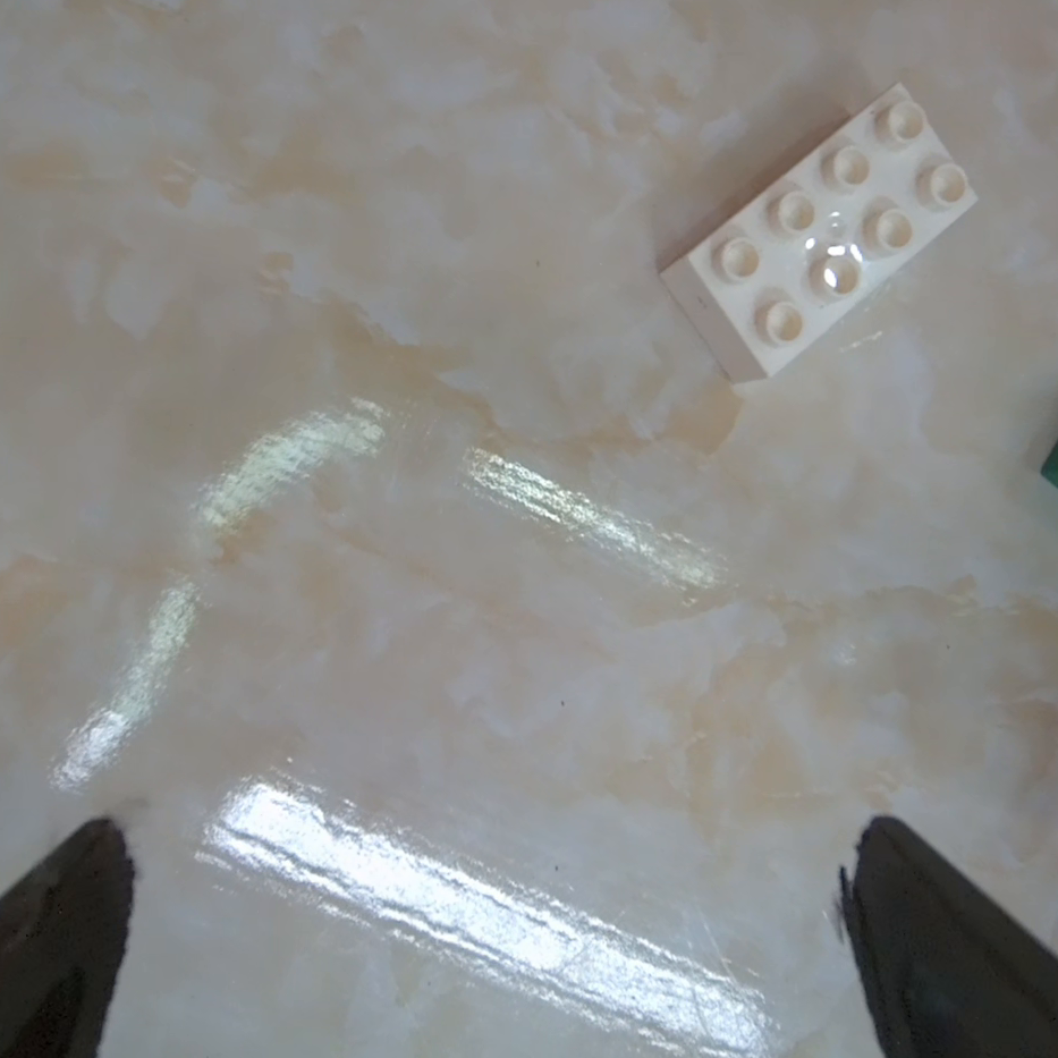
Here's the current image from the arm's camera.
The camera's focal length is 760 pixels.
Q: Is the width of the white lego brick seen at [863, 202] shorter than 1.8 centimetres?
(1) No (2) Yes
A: 1
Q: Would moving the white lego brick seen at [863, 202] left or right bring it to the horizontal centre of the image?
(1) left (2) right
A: 1
